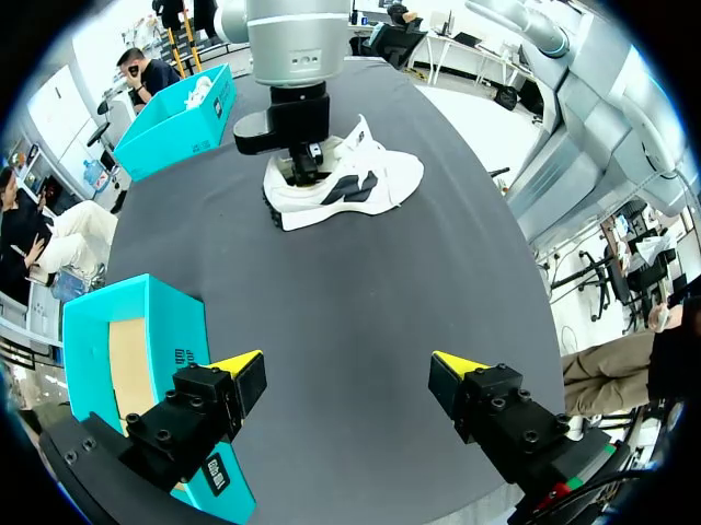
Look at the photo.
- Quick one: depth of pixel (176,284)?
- Pixel (176,284) is at a depth of 33 cm.
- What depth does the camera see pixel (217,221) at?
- Looking through the camera, pixel (217,221) is about 38 cm away.
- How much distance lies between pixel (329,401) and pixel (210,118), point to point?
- The segment joining pixel (329,401) and pixel (210,118) has a length of 64 cm.
